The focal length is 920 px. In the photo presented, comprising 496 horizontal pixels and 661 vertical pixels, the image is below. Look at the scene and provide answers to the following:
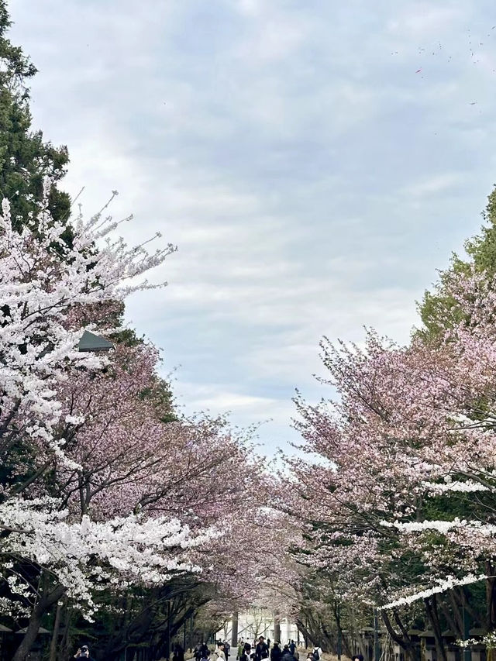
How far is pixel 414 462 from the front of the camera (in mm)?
16656

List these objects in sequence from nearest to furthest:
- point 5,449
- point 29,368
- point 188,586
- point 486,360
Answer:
point 29,368 → point 5,449 → point 486,360 → point 188,586

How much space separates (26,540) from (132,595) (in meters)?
15.9

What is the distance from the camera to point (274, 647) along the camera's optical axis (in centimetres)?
3412

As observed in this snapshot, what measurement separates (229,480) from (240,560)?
37.7ft

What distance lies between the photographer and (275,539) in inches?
1831

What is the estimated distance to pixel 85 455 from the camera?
2000 cm

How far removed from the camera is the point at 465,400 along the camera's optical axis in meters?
16.9

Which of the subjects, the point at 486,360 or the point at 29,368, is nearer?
the point at 29,368

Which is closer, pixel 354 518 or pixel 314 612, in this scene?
pixel 354 518

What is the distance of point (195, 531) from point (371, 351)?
22.8 ft

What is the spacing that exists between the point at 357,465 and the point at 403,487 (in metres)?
1.44

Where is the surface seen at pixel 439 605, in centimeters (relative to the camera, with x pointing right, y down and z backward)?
(618, 890, -2966)

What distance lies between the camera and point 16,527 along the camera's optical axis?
11719mm

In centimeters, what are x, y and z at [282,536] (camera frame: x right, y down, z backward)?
(170, 1014, -4509)

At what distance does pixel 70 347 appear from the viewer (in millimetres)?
10656

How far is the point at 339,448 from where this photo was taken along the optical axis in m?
25.0

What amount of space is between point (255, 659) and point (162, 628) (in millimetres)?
13602

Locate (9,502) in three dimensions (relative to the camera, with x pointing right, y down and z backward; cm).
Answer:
(-333, 241, -1282)

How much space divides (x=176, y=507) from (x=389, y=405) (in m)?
6.21

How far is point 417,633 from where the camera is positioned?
1604 inches

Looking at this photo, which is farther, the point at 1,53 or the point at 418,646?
the point at 418,646

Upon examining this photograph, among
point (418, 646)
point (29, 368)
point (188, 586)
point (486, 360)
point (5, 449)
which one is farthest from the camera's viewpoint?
point (418, 646)
